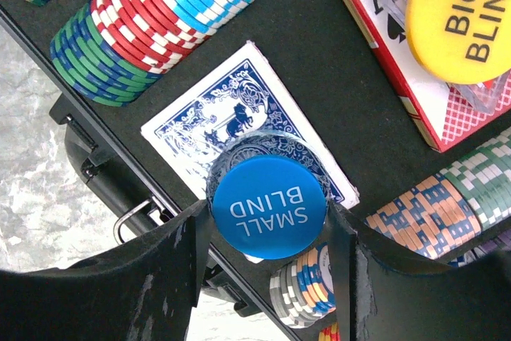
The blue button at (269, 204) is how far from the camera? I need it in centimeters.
About 13.3cm
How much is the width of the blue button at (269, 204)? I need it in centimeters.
About 4.9cm
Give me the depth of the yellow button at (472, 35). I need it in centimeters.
About 11.3cm
